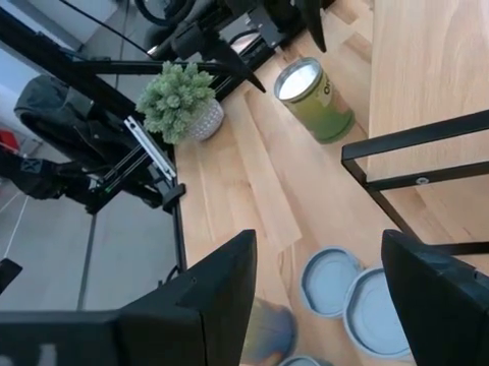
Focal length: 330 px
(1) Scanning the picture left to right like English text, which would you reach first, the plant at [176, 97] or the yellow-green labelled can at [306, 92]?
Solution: the plant
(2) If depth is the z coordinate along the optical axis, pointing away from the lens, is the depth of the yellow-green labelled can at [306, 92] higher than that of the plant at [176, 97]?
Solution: no
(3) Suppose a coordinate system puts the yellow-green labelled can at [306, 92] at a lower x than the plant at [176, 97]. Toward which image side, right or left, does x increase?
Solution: left
